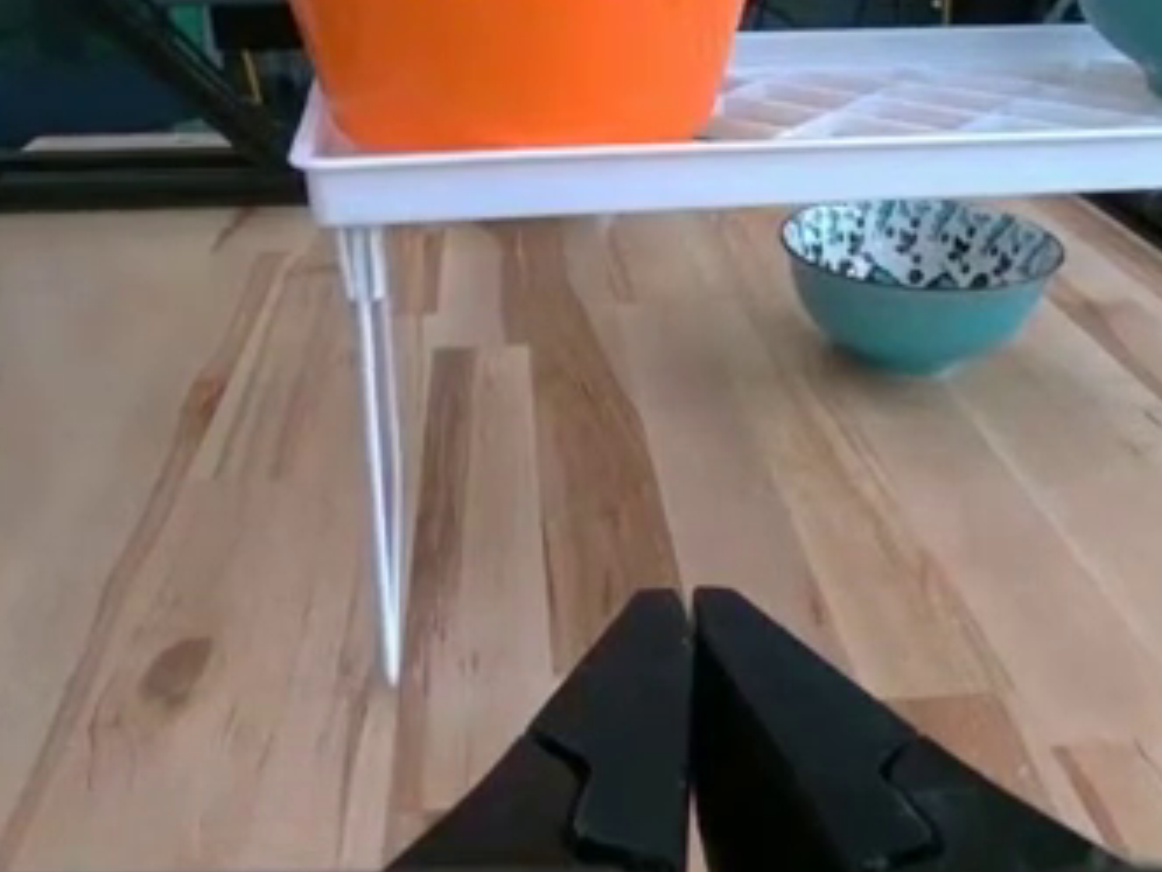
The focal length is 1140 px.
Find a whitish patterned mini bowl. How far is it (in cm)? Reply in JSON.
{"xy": [967, 257], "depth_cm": 51.3}
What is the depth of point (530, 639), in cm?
34.6
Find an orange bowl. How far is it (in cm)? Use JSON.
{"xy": [477, 54], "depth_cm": 25.6}
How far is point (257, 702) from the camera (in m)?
0.32
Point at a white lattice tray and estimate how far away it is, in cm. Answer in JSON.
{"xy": [1044, 134], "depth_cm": 27.4}
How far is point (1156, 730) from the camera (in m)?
0.31
